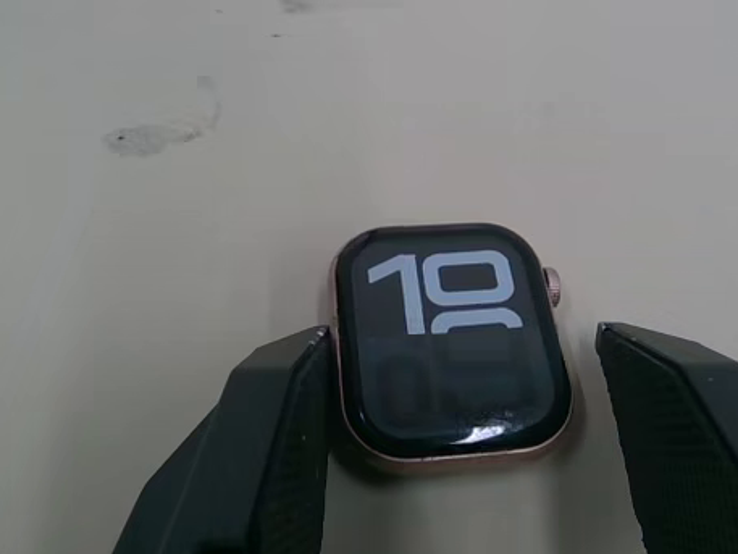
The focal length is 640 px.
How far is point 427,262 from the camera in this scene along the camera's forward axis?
105 mm

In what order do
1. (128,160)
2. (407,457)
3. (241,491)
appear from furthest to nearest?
(128,160), (407,457), (241,491)

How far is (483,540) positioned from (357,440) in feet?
0.08

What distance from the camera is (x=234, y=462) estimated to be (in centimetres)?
6.3

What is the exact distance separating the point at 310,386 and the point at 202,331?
1.45 inches

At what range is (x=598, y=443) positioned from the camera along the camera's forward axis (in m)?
0.10

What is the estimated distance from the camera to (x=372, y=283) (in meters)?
0.10

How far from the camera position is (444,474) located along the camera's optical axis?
9.5 centimetres

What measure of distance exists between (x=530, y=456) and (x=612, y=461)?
1.5 cm

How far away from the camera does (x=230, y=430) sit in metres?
0.07

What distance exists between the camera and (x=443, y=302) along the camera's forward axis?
0.330ft

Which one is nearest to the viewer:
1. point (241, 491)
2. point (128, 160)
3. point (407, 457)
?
point (241, 491)

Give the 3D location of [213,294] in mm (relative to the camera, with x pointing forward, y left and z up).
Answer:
(111, 27, -3)

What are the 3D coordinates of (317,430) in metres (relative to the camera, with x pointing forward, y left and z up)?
(0.078, 0.006, -0.019)

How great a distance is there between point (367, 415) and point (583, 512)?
3.6 centimetres

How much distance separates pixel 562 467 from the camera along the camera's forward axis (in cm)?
9.6

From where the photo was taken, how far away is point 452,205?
119mm

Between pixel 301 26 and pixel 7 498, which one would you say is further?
pixel 301 26

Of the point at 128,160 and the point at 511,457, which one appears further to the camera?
the point at 128,160

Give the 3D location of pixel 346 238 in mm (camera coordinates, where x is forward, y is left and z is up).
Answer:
(115, 4, 7)

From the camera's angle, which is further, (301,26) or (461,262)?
(301,26)

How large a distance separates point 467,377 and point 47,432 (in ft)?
0.21

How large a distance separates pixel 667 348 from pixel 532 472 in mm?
30
